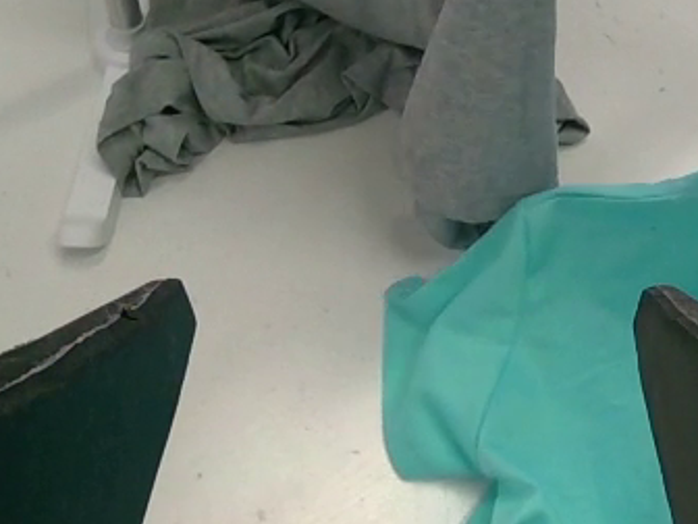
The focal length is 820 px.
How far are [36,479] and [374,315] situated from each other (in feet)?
1.534

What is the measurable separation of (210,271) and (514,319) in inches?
8.42

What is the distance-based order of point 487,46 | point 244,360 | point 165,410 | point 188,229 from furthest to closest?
1. point 188,229
2. point 244,360
3. point 487,46
4. point 165,410

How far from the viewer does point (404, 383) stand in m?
0.538

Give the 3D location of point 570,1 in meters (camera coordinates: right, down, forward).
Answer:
(0.202, -0.239, 0.716)

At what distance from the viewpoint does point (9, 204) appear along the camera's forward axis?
608 mm

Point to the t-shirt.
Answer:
[622, 346]

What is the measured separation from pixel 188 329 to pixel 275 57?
51.3 centimetres

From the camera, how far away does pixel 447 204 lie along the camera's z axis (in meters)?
0.484

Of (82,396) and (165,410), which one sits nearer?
(82,396)

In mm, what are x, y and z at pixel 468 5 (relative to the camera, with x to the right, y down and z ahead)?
(57, -122, 378)

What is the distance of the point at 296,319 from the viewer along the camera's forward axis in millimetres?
565

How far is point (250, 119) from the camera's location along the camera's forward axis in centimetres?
61.1

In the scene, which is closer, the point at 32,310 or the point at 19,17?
the point at 32,310

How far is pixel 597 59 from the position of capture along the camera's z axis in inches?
26.84

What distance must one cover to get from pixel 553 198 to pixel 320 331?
187 mm

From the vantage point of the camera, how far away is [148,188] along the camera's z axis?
61.5 centimetres

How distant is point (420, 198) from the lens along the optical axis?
501 mm
